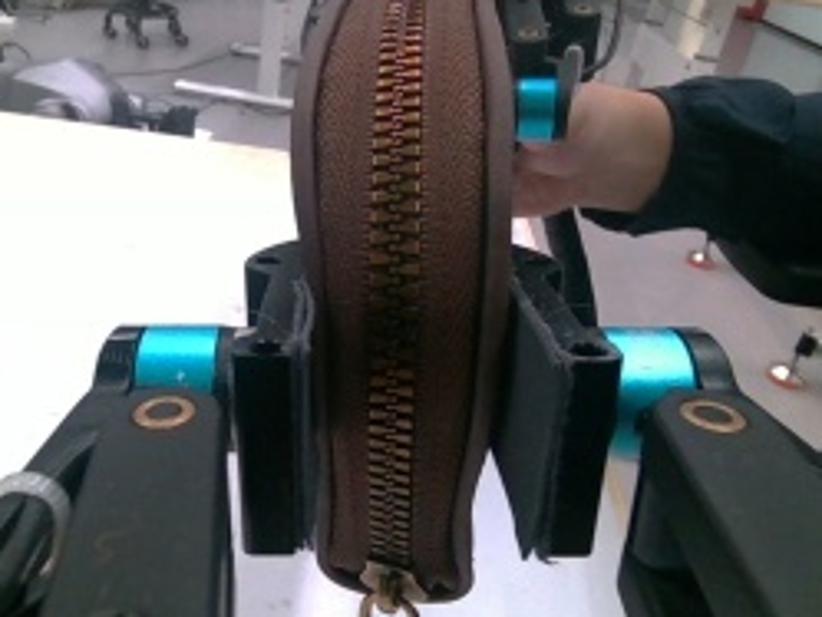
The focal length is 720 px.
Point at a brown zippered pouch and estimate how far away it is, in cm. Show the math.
Position in the image: (404, 90)
Edges: (311, 287), (506, 287)
Span in pixels = 506 - 311 = 195 px
True span: about 2.3 cm
Depth = focal length * true span / span in pixels = 720 * 2.3 / 195 = 8.5 cm
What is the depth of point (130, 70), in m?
2.940
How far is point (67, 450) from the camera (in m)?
0.071
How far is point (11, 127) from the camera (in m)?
0.561
